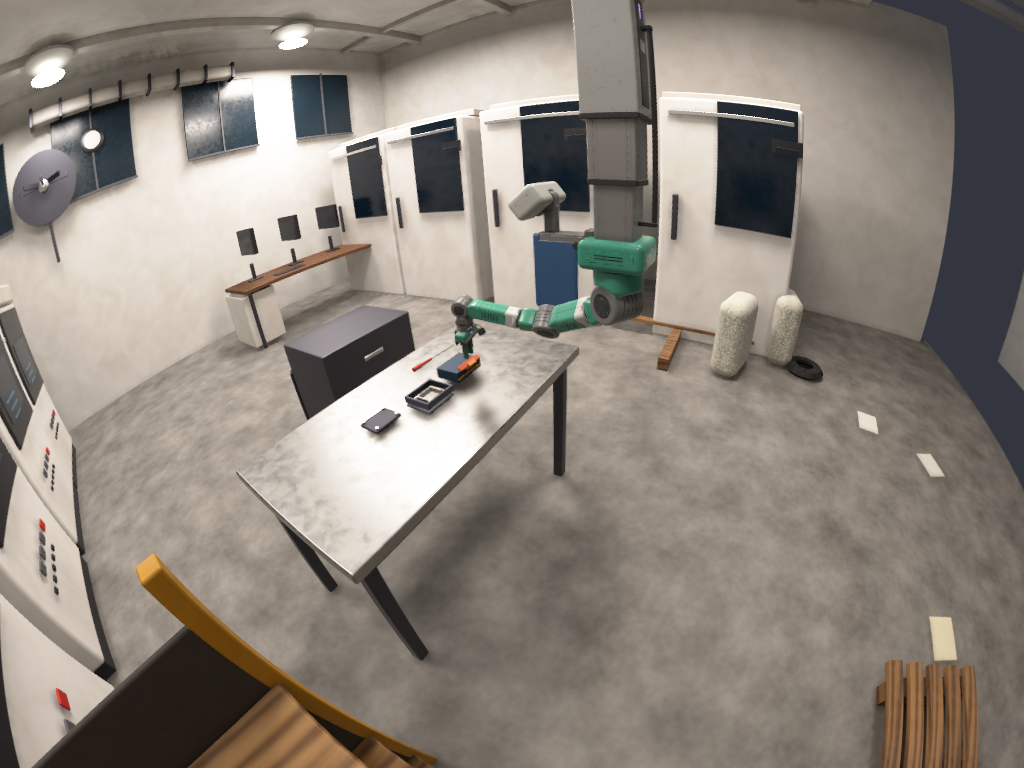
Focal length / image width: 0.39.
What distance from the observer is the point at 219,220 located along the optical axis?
4.61 meters

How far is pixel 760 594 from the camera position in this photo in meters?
1.50

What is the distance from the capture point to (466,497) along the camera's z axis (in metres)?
2.28

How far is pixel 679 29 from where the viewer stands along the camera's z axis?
140.48 inches

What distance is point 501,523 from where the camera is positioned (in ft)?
6.89

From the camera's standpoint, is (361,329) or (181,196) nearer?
(361,329)

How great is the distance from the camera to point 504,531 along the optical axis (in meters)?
2.05

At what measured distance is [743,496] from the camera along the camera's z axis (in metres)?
2.06

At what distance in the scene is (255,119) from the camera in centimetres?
443.1

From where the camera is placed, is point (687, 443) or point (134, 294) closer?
point (687, 443)

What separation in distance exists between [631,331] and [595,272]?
3308 mm

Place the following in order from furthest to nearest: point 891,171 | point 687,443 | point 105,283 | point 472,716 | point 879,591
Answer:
point 105,283 > point 891,171 > point 687,443 > point 879,591 > point 472,716

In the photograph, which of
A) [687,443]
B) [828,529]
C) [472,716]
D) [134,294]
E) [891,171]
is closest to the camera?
[472,716]

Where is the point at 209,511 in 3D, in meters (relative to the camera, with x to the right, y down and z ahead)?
(-2.130, 0.898, 2.138)

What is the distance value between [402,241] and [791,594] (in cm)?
570.6

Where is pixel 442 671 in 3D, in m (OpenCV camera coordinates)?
(-0.296, 1.224, 1.371)

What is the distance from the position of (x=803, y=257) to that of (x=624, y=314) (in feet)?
17.17

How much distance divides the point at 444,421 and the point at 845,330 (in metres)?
5.43

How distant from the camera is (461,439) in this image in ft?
4.62

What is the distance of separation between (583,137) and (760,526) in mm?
3609

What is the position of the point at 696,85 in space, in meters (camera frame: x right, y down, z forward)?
(2.511, -4.062, 3.937)

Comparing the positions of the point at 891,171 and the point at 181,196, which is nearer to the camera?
the point at 891,171

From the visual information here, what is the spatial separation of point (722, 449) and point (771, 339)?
1.59m
